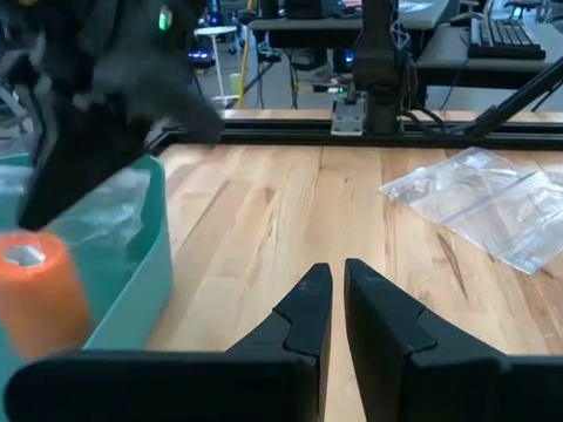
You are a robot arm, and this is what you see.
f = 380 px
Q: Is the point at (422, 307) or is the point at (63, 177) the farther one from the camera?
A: the point at (63, 177)
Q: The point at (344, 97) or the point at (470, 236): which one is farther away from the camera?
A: the point at (344, 97)
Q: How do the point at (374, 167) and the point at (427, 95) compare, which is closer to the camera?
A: the point at (374, 167)
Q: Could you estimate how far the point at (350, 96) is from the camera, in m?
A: 0.709 metres
